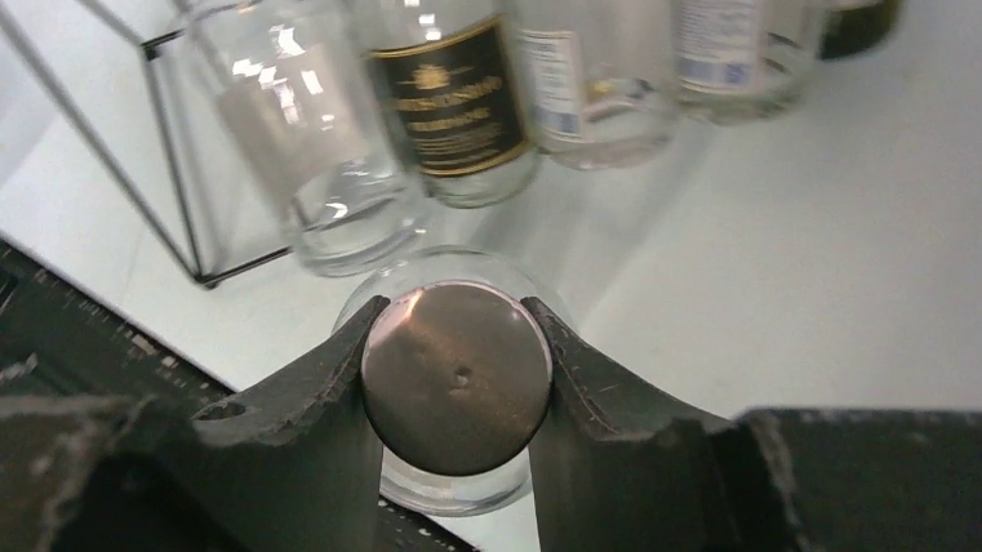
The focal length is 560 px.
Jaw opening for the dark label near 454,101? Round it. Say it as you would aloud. Seven centimetres.
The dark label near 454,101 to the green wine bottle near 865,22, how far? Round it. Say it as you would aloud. Twenty-seven centimetres.
